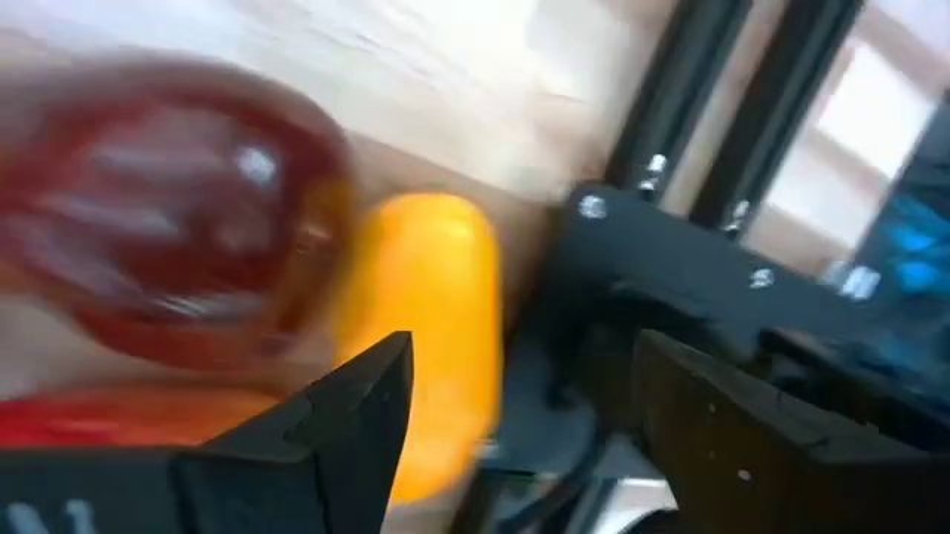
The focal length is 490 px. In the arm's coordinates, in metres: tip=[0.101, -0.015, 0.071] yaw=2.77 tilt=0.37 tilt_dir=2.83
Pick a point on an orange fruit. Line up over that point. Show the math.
Orange fruit: at (423, 327)
Going straight down, the gripper lands at: (456, 282)
Offset right in the picture: about -0.011 m
Offset up in the picture: about -0.012 m
Picture right, in the arm's axes = (cos(yaw), sin(yaw)) = (cos(2.77), sin(2.77)) = (-0.932, 0.363)
Picture up, in the arm's axes = (-sin(yaw), cos(yaw)) = (-0.363, -0.932)
Move = offset right * picture right + offset up * picture up = -0.011 * (-0.932, 0.363) + (-0.012) * (-0.363, -0.932) = (0.015, 0.007) m
New position = tip + move = (0.101, -0.015) + (0.015, 0.007) = (0.116, -0.008) m
Distance to move = sqrt(0.015^2 + 0.007^2) = 0.017 m
Lined up already (within 0.02 m)? 0.017 < 0.02, so yes
